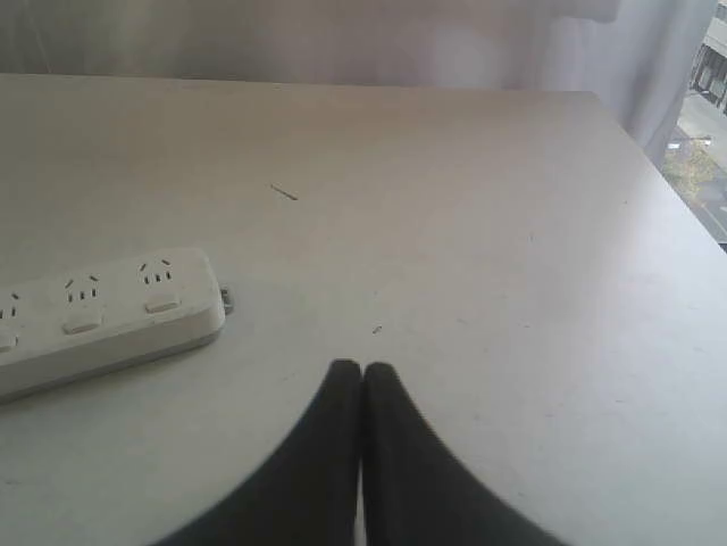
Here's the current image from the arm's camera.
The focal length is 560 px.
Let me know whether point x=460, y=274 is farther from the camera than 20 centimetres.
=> Yes
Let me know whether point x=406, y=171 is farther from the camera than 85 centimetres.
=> No
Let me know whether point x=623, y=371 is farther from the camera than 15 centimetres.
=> Yes
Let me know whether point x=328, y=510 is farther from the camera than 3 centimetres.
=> Yes
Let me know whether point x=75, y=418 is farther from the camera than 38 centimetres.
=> No
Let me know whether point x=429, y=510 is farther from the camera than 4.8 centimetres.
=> Yes
